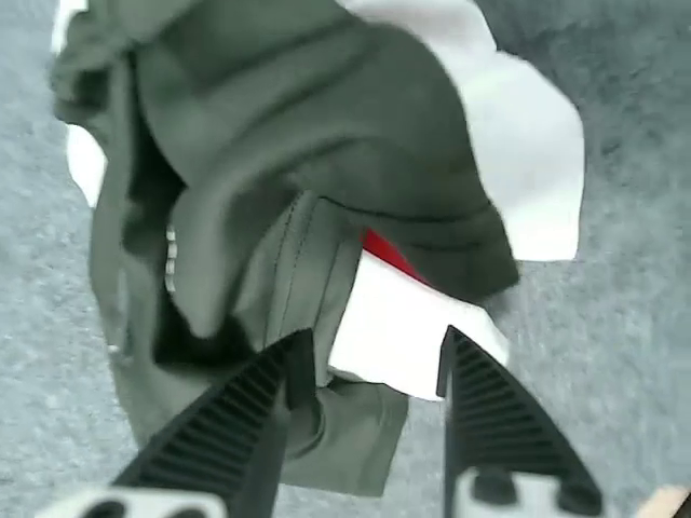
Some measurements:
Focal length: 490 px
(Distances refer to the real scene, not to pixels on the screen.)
**What's the as-the-crow-flies distance from pixel column 468, row 364 to pixel column 583, row 396?**
~11.0 centimetres

**Need depth of pixel column 623, row 226 from the camera.**
~17.5 centimetres

**How far is pixel column 56, row 234 from where the picture was taken?**
~22.2 centimetres

